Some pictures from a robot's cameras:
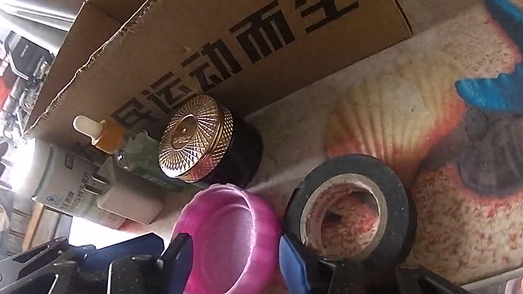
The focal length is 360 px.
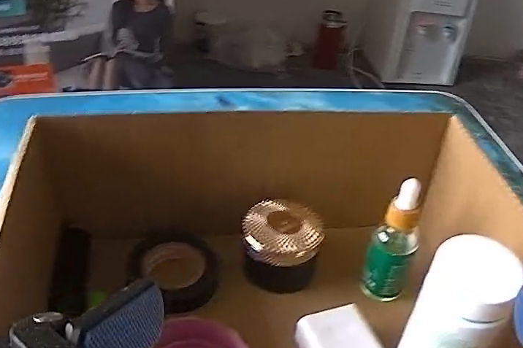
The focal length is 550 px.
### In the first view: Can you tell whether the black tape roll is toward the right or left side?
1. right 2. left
1

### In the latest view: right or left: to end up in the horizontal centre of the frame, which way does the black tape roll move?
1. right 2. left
1

